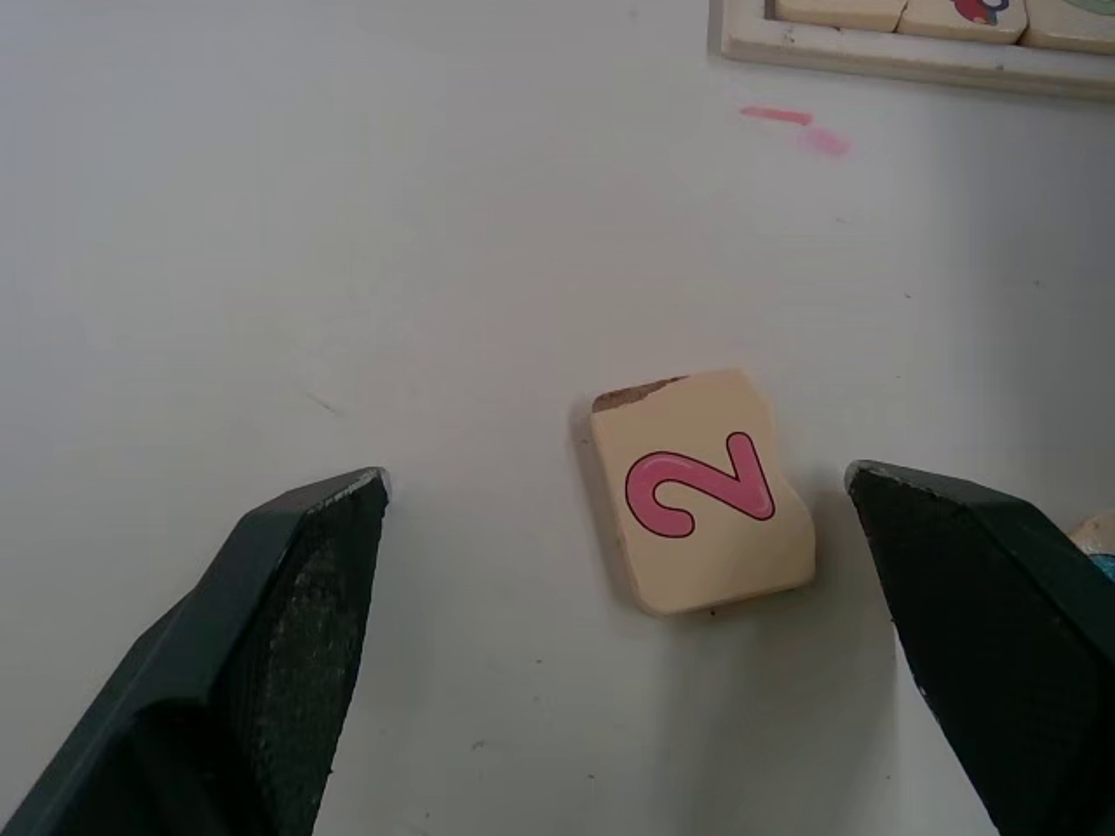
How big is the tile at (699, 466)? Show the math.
Physical span ≈ 3.5 cm
Edge pixels: (678, 378), (731, 599)
Span in the image = sqrt((731 - 678)^2 + (599 - 378)^2) = 227 px
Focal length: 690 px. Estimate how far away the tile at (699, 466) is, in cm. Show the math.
Distance from the camera = focal length * physical span / span in the image = 690 * 3.5 / 227 = 10.6 cm
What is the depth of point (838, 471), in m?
0.107
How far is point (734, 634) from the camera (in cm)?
9.6
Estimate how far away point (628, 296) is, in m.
0.120
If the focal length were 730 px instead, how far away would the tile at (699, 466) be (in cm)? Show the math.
Distance from the camera = focal length * physical span / span in the image = 730 * 3.5 / 227 = 11.3 cm
